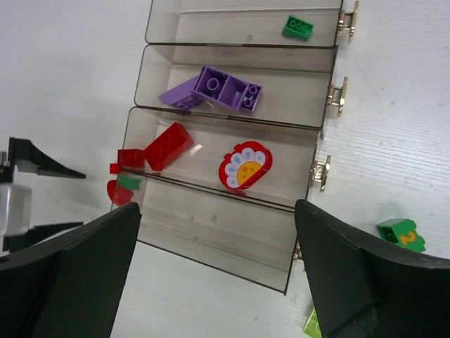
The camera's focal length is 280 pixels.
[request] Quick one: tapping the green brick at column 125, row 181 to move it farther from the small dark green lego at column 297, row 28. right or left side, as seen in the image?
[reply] Right
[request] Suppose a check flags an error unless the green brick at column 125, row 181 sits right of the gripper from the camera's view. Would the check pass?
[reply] No
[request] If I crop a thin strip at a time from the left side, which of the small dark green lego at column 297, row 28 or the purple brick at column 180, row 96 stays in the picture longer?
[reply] The small dark green lego
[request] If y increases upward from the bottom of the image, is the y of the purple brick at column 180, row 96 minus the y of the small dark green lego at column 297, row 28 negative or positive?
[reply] Negative
